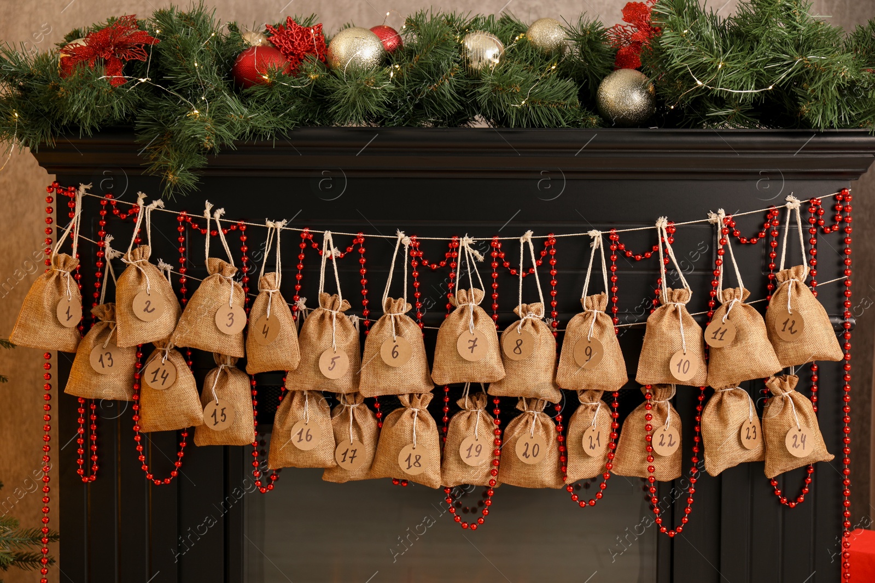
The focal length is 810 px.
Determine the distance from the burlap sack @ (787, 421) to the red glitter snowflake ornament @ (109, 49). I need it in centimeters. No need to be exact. ~106 centimeters
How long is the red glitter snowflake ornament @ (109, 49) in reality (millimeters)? ~135 millimeters
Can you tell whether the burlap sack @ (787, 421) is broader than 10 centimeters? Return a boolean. false
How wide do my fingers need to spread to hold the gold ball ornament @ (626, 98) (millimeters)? ~82 millimeters
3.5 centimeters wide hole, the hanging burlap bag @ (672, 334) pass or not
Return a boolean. false
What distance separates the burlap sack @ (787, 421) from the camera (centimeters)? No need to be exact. ~113 centimeters
